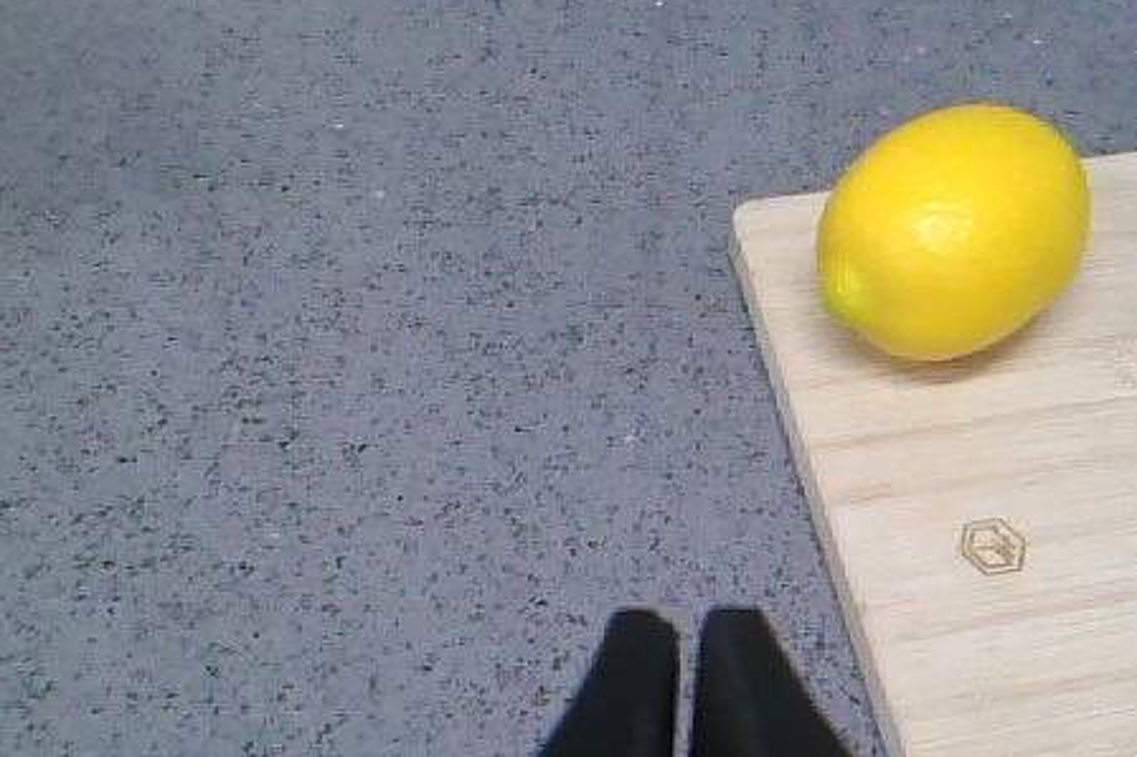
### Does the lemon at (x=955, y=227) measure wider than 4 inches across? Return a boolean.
false

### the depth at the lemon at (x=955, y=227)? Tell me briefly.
Seen from the camera, the lemon at (x=955, y=227) lies at a depth of 12.7 inches.

